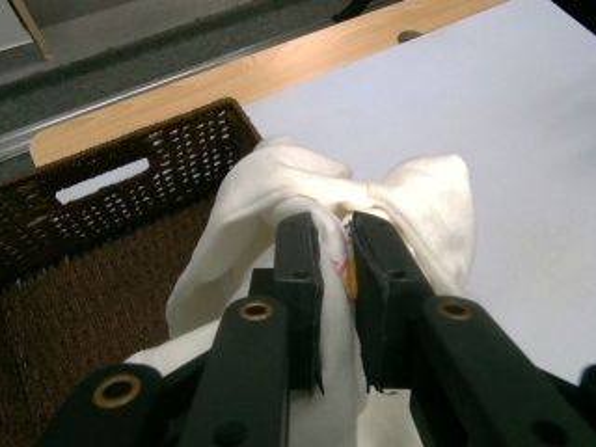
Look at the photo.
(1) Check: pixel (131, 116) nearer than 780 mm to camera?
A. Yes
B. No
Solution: A
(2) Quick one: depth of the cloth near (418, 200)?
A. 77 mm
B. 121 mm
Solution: B
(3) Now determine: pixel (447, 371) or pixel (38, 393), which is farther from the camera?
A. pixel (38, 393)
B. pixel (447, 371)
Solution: A
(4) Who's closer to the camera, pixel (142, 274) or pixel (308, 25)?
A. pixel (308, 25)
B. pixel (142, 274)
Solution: B
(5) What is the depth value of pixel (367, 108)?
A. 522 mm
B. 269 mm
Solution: A
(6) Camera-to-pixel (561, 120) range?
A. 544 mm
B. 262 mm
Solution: A
